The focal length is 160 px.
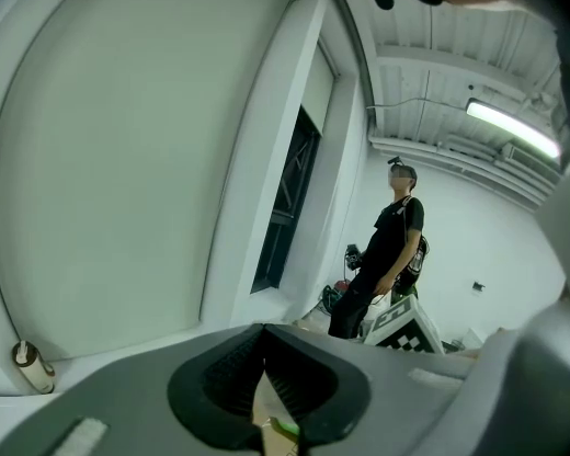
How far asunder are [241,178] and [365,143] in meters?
2.12

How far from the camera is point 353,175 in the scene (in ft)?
5.83

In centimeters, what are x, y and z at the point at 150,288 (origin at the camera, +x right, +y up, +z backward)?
(-50.0, -21.8, -47.3)

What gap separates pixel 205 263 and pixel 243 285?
0.20m

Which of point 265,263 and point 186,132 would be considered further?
point 265,263

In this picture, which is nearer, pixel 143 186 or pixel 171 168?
pixel 143 186

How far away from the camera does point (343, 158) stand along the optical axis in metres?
1.31

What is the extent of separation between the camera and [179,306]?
592 millimetres

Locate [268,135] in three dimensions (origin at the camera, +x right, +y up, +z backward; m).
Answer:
(-0.058, 0.353, -0.591)

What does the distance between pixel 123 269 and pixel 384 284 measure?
4.351 feet

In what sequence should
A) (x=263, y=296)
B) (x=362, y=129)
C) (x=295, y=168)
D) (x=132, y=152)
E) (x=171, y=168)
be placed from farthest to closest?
(x=362, y=129) > (x=295, y=168) > (x=263, y=296) > (x=171, y=168) > (x=132, y=152)

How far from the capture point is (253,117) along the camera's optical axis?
2.048 ft

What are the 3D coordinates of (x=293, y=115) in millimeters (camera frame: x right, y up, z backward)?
(41, 461, -622)

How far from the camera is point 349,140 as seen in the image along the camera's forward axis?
1.36 metres

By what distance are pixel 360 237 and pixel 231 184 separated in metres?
2.33

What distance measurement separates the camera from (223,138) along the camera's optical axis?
0.60 metres

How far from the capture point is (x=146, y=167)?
1.299ft

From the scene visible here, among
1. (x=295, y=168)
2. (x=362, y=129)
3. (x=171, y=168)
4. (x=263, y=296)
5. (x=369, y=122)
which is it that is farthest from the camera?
(x=369, y=122)

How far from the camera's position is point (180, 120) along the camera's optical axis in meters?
0.44

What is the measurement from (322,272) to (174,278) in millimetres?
1513

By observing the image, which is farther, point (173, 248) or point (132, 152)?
point (173, 248)

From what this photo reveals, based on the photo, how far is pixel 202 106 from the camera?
1.597ft

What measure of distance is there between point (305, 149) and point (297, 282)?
1.16 m
